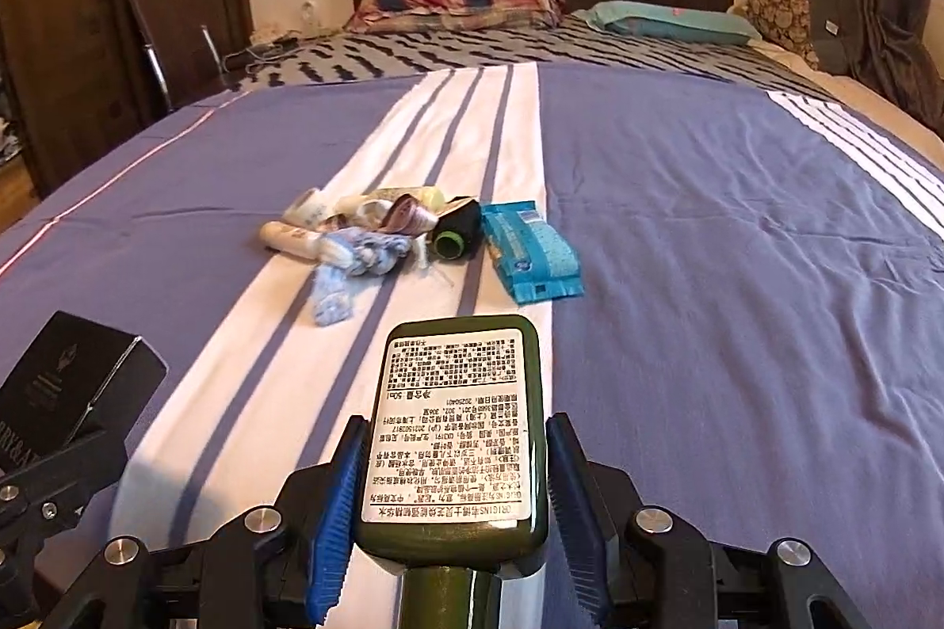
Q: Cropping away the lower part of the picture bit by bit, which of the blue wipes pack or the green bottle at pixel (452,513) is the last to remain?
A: the blue wipes pack
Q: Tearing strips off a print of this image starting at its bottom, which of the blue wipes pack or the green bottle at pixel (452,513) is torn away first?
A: the green bottle
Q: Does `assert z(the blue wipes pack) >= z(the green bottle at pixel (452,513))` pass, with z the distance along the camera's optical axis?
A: yes
